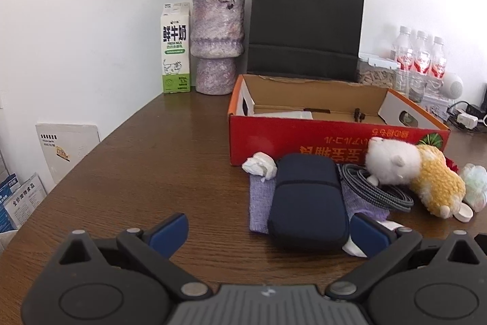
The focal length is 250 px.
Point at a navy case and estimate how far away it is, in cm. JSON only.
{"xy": [308, 215], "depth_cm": 21.4}
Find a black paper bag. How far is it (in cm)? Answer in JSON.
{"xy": [306, 12], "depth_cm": 50.0}
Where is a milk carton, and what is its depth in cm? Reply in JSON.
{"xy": [174, 20], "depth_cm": 52.5}
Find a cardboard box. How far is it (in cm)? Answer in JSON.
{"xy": [333, 134], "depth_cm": 30.8}
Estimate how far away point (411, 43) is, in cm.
57.4
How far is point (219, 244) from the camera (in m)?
0.218
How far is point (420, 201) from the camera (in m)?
0.278
